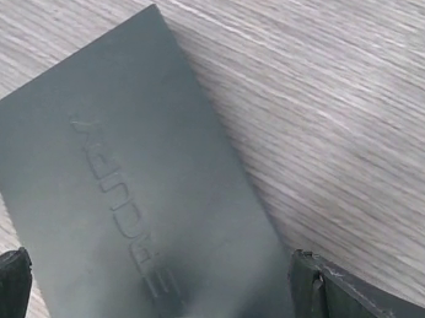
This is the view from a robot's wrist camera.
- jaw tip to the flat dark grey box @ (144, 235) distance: 0.045 m
